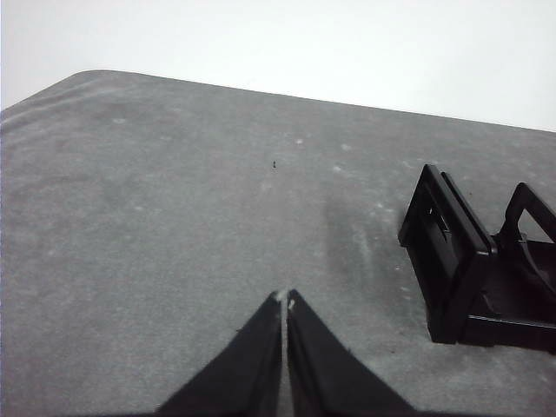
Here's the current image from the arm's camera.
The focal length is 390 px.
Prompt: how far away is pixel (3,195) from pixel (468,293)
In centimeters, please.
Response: 38.2 cm.

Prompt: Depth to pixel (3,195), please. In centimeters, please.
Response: 34.9 cm.

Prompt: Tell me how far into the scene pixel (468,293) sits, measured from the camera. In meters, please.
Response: 0.246 m.

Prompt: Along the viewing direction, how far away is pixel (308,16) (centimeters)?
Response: 62.0 cm.

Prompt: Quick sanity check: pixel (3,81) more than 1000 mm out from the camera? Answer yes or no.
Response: No.

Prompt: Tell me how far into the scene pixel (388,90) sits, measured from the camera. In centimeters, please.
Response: 67.4 cm.

